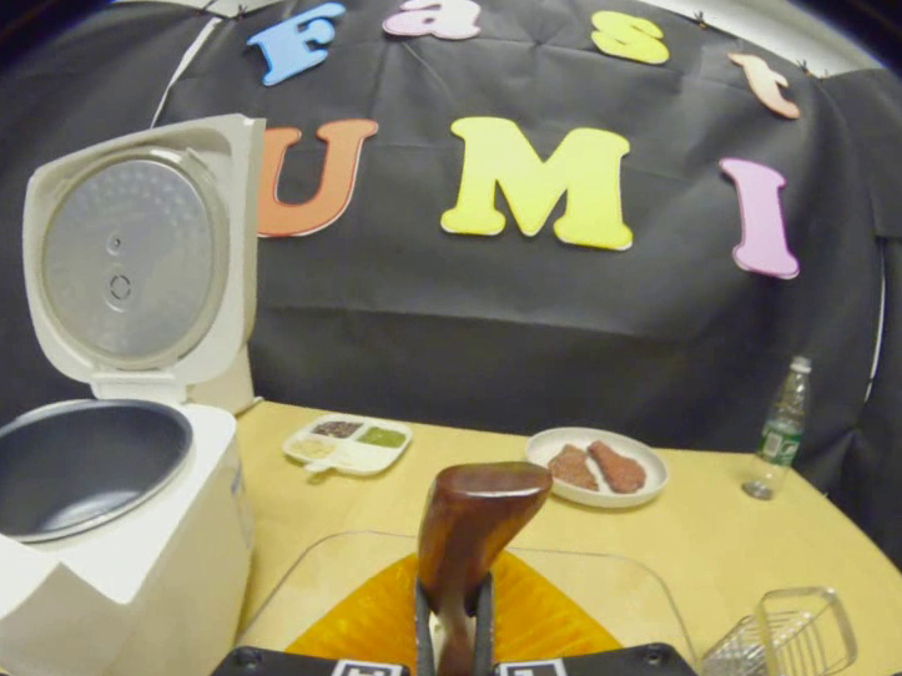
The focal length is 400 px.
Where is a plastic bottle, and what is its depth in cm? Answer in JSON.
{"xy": [782, 425], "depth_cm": 40.1}
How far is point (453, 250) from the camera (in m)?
0.671
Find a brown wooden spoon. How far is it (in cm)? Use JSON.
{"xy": [477, 515], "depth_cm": 8.9}
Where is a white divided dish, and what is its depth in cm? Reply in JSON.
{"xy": [346, 444], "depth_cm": 55.5}
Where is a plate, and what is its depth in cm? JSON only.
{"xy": [640, 488], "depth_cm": 47.9}
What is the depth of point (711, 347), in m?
0.660
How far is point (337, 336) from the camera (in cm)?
73.3
